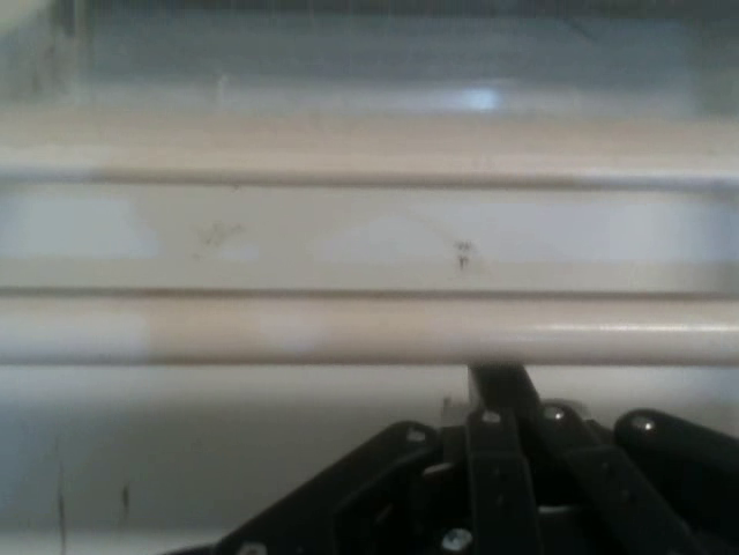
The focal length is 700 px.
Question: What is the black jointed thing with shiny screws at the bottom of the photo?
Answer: It looks like the robot's own gripper, or that of a hand-held tool.

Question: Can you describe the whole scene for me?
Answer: The view is a blurry close-up of a pale surface with cream-coloured horizontal bands running all the way across it. There are a few small dark marks and scuffs on the surface, and a greyish strip along the top. Black mechanical parts with metal screws reach in from the bottom edge.

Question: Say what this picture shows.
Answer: A black gripper is in front of a pale, scuffed surface crossed by cream-coloured horizontal bands.

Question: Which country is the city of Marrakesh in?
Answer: Morocco

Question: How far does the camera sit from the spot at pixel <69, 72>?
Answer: 35.9cm

